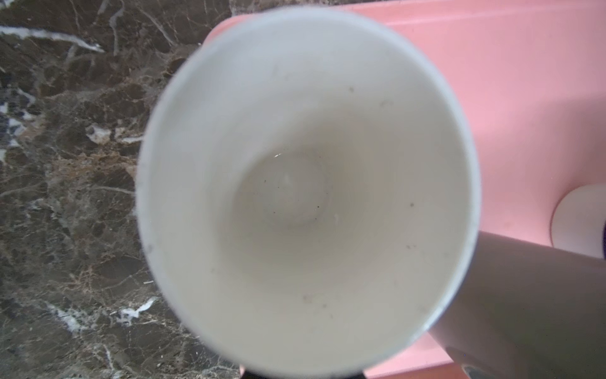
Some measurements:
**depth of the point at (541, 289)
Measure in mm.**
84

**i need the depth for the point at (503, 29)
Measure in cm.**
16.6

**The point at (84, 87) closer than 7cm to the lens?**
no

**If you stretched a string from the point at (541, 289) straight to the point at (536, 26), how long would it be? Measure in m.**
0.200

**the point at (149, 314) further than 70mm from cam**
yes

